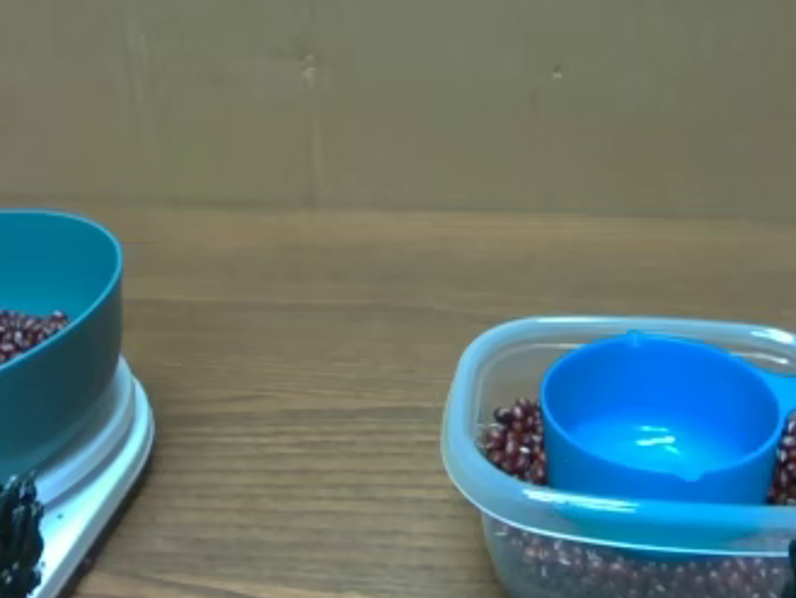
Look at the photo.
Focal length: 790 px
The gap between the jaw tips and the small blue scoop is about 25.5cm.
